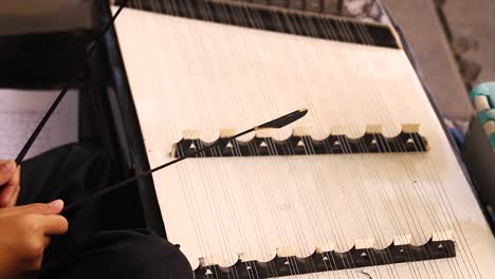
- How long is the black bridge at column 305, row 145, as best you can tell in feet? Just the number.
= 1.0
